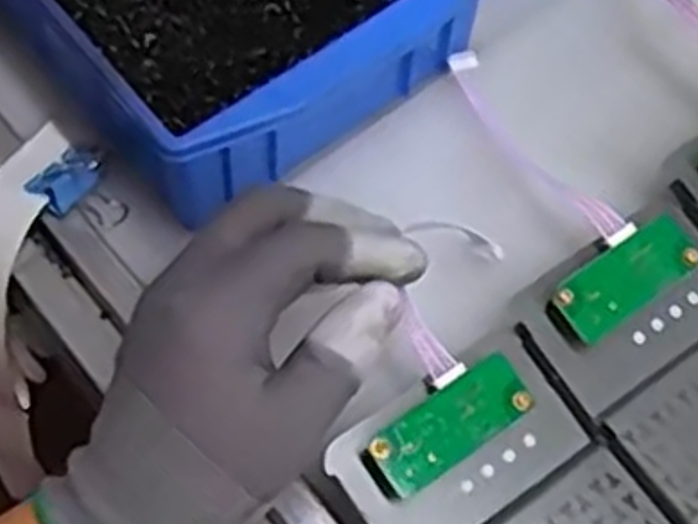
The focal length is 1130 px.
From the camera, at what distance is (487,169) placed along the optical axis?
489 mm

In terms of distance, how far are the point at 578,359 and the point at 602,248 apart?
0.046 m

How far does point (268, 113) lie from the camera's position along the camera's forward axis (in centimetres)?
43.2

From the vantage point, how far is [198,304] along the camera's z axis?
1.254ft

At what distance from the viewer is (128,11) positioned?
0.499 meters

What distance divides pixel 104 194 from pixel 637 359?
23.3cm

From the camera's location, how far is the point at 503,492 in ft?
1.398

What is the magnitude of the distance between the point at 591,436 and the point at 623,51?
199 mm

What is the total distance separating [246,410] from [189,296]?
1.72 inches

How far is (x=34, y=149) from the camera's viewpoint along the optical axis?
50.1 centimetres

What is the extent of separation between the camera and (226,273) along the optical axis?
0.384 metres

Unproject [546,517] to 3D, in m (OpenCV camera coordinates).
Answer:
(0.070, 0.091, 0.416)

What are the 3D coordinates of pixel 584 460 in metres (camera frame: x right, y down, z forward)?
(0.087, 0.073, 0.429)

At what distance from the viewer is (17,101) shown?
509mm

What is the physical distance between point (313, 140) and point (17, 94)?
5.49 inches

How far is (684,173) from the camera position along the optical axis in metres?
0.470

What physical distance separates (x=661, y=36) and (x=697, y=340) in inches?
6.39

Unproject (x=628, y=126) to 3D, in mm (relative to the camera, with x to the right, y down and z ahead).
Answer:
(128, -62, 522)
